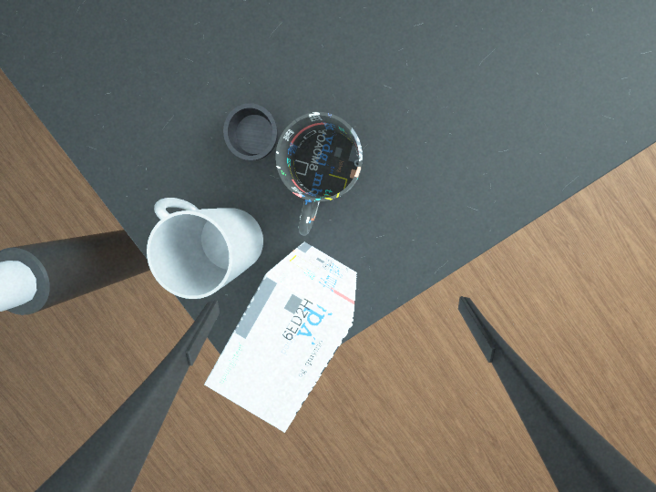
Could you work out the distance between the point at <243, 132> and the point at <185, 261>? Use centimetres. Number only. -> 16
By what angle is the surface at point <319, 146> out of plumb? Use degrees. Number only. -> 90
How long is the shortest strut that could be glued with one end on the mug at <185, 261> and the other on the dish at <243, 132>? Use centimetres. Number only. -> 6
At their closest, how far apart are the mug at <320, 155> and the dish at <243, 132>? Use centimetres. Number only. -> 2
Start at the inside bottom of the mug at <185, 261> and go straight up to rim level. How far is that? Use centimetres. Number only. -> 10
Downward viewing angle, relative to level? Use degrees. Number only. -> 80
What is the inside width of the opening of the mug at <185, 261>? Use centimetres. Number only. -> 8
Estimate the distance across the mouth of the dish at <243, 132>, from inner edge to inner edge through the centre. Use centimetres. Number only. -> 5
